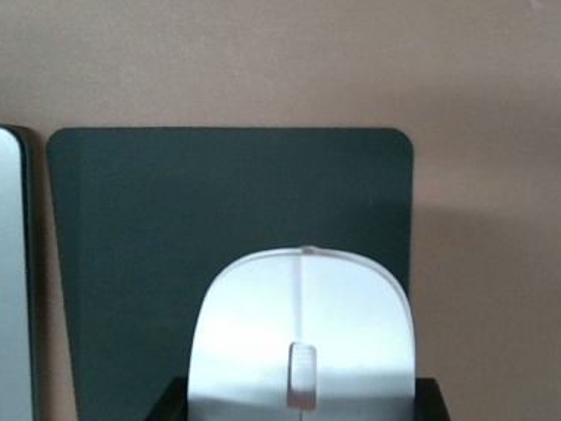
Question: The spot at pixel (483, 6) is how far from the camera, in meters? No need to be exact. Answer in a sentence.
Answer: In this image, the depth of the spot at pixel (483, 6) is roughly 0.23 meters.

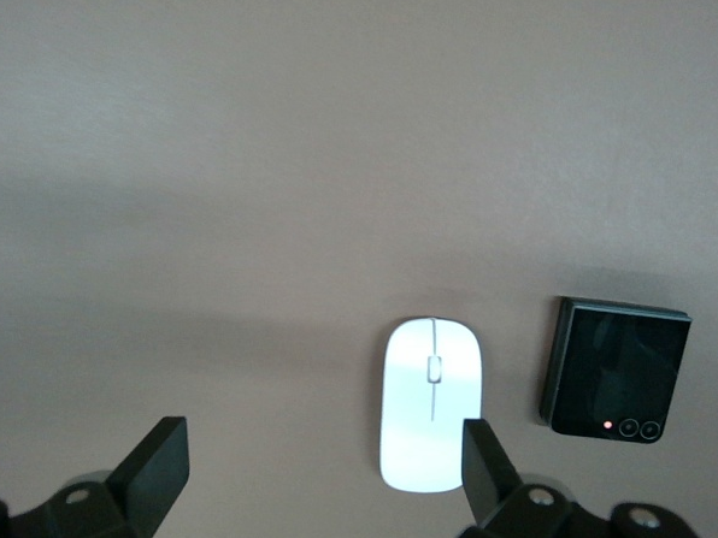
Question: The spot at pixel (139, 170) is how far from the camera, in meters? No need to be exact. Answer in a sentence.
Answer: In this image, the depth of the spot at pixel (139, 170) is roughly 0.27 meters.

